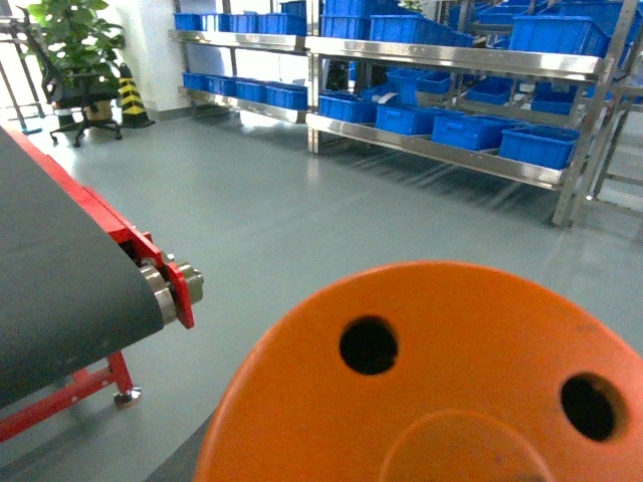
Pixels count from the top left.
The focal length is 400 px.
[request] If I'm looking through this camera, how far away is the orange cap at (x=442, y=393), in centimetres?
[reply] 8.1 cm.
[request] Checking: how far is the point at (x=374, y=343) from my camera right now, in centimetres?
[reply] 9.8 cm.
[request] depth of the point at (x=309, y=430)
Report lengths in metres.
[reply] 0.076 m.
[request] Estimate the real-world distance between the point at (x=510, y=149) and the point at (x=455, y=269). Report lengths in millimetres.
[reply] 2501 mm.
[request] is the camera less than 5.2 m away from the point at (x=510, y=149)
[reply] Yes.
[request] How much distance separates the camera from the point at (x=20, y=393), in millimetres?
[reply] 422 mm.
